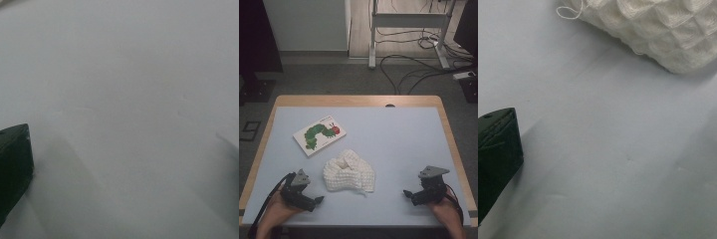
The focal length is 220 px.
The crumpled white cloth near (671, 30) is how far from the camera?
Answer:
9.0cm
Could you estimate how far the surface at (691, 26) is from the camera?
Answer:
9.0cm
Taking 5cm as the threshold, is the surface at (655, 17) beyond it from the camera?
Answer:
yep
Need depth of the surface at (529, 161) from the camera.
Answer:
9.7cm
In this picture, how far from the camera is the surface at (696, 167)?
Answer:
9.3cm
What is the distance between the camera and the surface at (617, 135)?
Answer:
10.0cm
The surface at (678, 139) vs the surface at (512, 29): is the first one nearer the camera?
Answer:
yep
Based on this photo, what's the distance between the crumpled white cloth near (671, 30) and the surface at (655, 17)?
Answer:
0.9cm
